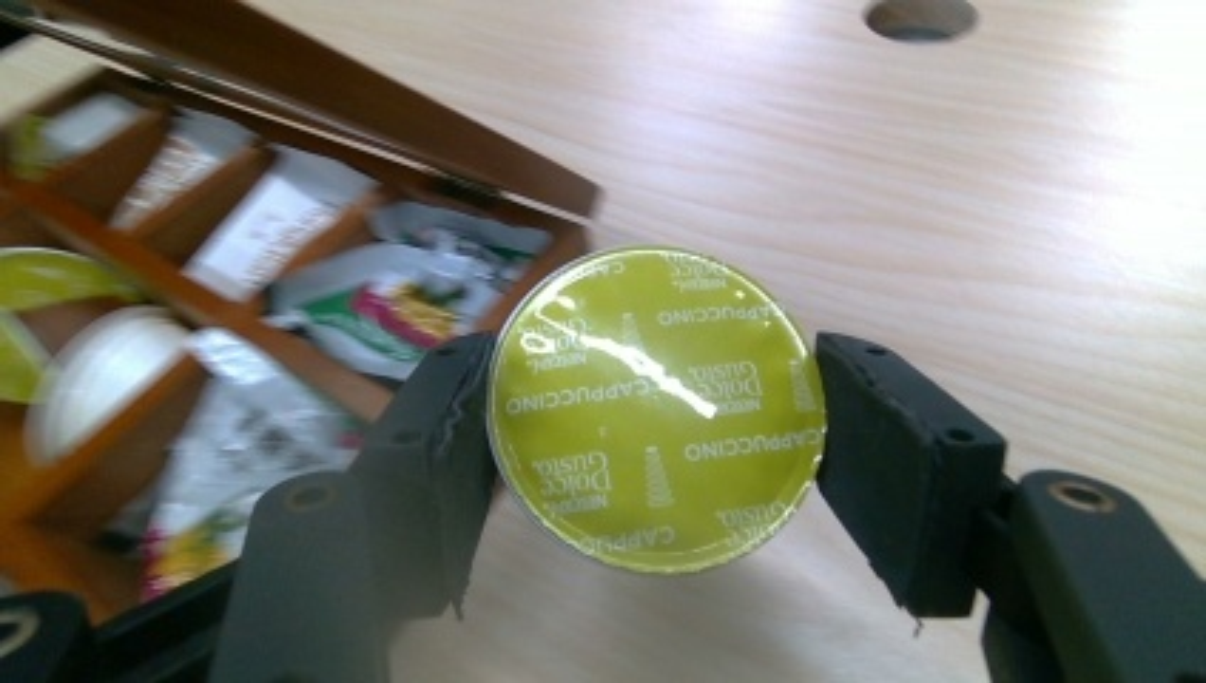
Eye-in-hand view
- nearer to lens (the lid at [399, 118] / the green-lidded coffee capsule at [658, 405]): the green-lidded coffee capsule
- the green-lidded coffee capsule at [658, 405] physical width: 4.5 centimetres
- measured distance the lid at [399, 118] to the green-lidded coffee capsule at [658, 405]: 7.2 centimetres
